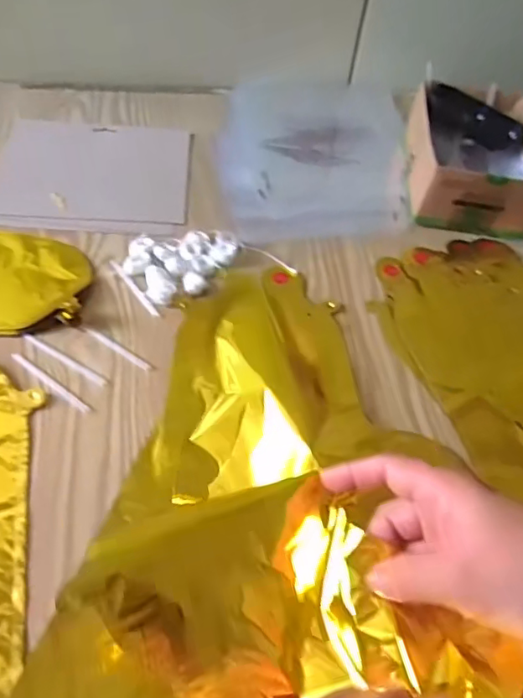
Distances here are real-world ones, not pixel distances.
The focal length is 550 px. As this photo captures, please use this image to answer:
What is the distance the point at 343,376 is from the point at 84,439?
0.20 m

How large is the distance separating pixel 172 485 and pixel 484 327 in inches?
12.24

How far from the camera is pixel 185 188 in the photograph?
0.59 m

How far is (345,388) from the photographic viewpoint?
42.4 cm

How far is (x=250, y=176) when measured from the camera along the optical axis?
24.22 inches

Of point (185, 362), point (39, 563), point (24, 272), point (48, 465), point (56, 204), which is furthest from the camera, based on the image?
point (56, 204)

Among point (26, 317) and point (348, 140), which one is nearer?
point (26, 317)

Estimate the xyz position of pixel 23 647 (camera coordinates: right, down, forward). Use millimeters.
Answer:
(-136, 170, 313)

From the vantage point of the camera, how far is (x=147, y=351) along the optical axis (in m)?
0.45

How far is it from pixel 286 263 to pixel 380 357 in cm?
13.3

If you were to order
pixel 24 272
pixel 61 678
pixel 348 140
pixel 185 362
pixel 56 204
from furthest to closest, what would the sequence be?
pixel 348 140 > pixel 56 204 > pixel 24 272 > pixel 185 362 > pixel 61 678

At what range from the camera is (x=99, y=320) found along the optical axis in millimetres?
470

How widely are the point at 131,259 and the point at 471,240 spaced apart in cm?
35.4

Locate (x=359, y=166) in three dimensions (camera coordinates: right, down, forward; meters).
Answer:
(0.116, -0.214, 0.645)

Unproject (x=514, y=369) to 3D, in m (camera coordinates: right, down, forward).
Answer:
(0.217, 0.018, 0.470)

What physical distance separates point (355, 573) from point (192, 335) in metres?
0.23

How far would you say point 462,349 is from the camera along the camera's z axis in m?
0.48

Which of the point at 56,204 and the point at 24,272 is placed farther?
the point at 56,204

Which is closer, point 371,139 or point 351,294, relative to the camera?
point 351,294

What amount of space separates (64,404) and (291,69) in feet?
1.80

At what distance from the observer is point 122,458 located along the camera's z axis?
0.39 meters

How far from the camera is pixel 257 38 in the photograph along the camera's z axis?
70.7 centimetres

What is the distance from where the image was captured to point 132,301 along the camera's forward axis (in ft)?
1.59
